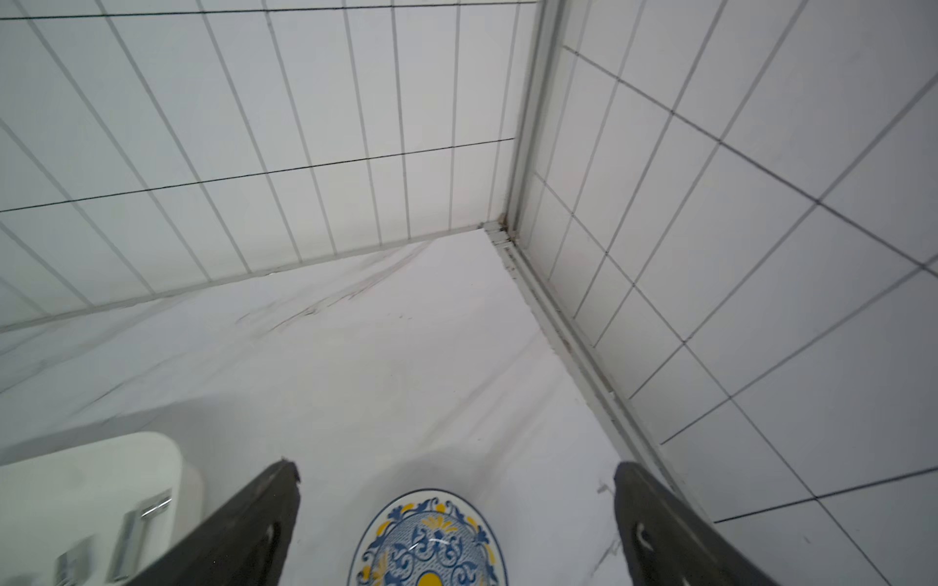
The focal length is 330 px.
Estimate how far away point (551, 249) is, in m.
0.546
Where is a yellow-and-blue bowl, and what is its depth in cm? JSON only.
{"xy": [432, 537], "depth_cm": 28.1}
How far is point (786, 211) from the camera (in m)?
0.246
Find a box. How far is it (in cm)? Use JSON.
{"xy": [101, 467], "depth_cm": 31.2}
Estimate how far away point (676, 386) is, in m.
0.373
